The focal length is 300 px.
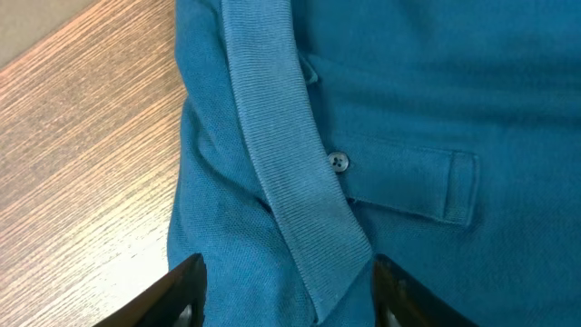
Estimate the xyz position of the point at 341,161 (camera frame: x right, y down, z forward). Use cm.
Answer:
(2.7, -0.2, 15.7)

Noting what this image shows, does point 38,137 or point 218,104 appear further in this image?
point 38,137

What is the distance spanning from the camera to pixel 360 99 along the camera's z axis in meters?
0.163

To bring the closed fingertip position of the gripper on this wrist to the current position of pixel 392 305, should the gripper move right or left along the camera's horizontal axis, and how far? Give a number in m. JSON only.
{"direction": "right", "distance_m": 0.028}

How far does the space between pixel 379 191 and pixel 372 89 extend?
0.184ft

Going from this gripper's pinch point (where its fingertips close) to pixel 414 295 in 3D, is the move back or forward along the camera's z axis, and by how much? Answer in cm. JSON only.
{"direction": "back", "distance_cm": 2.9}

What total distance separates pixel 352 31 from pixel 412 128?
6.5 cm

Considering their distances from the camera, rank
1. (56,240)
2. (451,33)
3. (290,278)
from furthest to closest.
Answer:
(56,240) > (451,33) > (290,278)

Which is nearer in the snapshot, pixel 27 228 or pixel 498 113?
pixel 498 113

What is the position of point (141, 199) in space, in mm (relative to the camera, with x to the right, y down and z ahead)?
(-91, 21, 179)

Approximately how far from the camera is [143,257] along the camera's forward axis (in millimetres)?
173

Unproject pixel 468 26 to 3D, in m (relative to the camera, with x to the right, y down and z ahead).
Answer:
(0.096, -0.074, 0.158)

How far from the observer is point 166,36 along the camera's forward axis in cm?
19.3

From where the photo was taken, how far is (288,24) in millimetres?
152

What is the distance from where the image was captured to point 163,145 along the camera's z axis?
0.181 metres

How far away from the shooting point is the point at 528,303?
0.137 meters

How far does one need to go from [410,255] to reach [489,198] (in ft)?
0.159

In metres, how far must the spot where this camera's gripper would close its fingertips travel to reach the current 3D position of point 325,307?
0.051

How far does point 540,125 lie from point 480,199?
0.048 metres

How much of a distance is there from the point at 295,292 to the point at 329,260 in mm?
21

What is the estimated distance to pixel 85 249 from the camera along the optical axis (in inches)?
7.08

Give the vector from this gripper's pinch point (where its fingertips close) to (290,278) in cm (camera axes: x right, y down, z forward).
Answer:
(0.0, 1.9, 3.9)

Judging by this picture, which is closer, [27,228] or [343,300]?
[343,300]

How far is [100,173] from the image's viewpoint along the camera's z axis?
18.6 centimetres

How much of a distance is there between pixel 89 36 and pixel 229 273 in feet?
0.631

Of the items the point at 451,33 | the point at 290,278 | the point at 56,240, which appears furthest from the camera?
the point at 56,240

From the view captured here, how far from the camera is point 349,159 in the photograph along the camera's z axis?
158 millimetres
